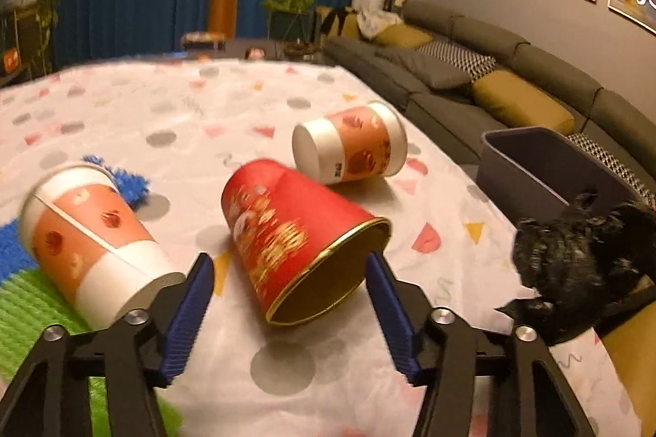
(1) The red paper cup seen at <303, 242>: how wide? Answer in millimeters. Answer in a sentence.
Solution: The real-world width of the red paper cup seen at <303, 242> is close to 88 millimetres.
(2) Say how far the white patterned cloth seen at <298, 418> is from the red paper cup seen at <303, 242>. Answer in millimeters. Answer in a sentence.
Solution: Measured point to point, the white patterned cloth seen at <298, 418> and the red paper cup seen at <303, 242> are 88 millimetres apart.
